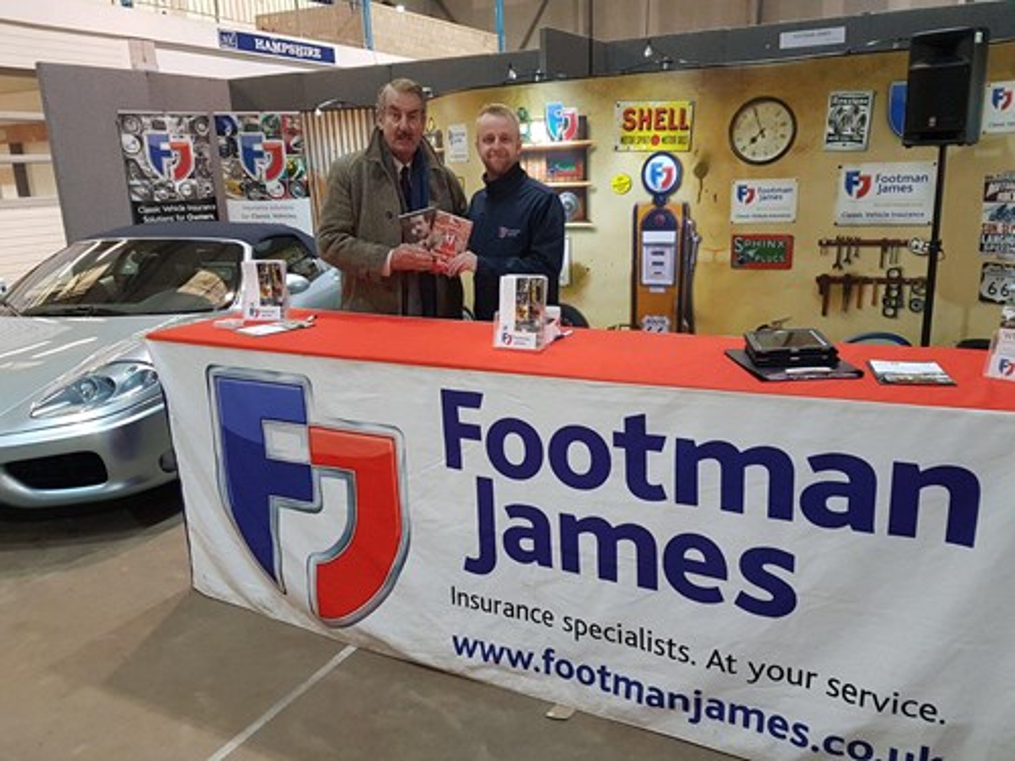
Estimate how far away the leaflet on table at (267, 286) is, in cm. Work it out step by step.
Edge pixels: (264, 259), (264, 321)
Actual size ≈ 19.2 cm
Size in pixels = 321 - 259 = 62 px
Focal length ≈ 780 px
Depth = focal length × actual size / size in pixels = 780 × 19.2 / 62 = 241.5 cm
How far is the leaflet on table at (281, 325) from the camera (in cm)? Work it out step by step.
Edge pixels: (237, 330), (314, 323)
Actual size ≈ 23.6 cm
Size in pixels = √((314 - 237)² + (330 - 323)²) = 77 px
Depth = focal length × actual size / size in pixels = 780 × 23.6 / 77 = 239.1 cm
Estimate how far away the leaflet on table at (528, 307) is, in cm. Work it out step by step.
Edge pixels: (528, 274), (528, 351)
Actual size ≈ 19.3 cm
Size in pixels = 351 - 274 = 77 px
Depth = focal length × actual size / size in pixels = 780 × 19.3 / 77 = 195.5 cm
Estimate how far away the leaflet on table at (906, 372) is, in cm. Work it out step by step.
Edge pixels: (872, 372), (948, 374)
Actual size ≈ 16.0 cm
Size in pixels = √((948 - 872)² + (374 - 372)²) = 76 px
Depth = focal length × actual size / size in pixels = 780 × 16.0 / 76 = 164.2 cm
